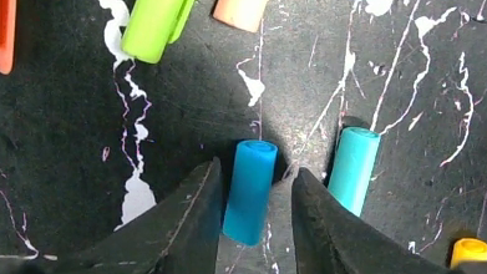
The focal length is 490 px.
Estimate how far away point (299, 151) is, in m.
0.155
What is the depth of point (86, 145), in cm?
13.8
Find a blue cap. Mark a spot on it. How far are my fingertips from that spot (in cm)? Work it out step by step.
Where the fingertips would meet: at (254, 176), depth ≈ 14.9 cm
Blue cap: at (257, 155), depth ≈ 14.2 cm
Forward = object depth - fingertip depth = 14.2 - 14.9 = -0.7 cm
Right of the fingertips ≈ 0.1 cm
Down from the fingertips ≈ -0.7 cm
Distance = √(forward² + right² + down²) = √((-0.7)² + 0.1² + (-0.7)²) = 1.0 cm
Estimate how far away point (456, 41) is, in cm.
15.8
